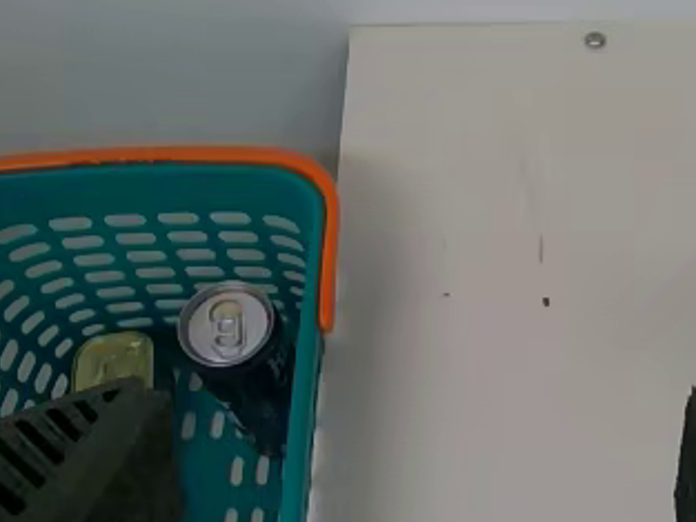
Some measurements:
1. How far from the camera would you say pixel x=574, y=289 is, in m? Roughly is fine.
0.49 metres
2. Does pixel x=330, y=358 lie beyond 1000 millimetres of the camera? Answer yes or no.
no
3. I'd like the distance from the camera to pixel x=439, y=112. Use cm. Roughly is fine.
58 centimetres
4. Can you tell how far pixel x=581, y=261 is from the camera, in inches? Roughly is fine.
20 inches
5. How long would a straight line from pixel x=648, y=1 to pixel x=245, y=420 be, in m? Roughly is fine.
0.39 metres
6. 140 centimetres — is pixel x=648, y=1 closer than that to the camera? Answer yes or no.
yes
